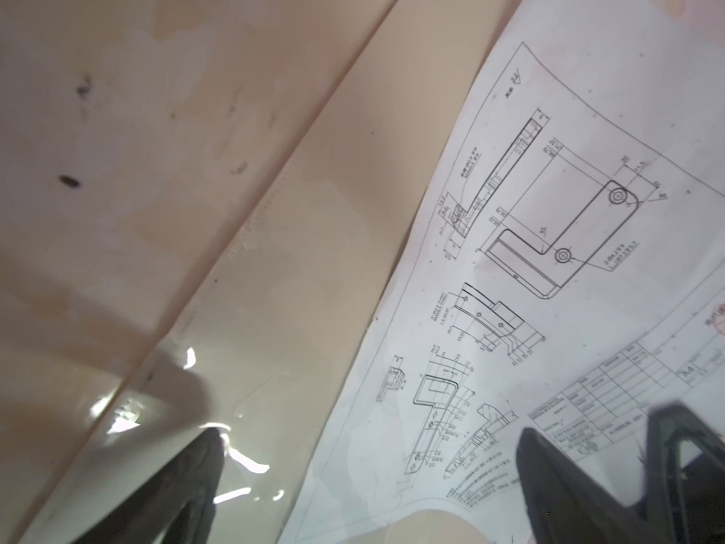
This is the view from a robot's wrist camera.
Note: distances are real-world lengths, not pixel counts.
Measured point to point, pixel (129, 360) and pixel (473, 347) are 16.1 centimeters apart.
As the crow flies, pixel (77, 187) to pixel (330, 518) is 17.4 centimeters.
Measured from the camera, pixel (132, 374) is 8.9 centimeters away.
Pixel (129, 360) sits 8.8 centimeters from the camera.
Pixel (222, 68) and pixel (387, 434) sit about 17.2 centimeters from each other.
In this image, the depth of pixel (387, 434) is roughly 17.3 centimeters.
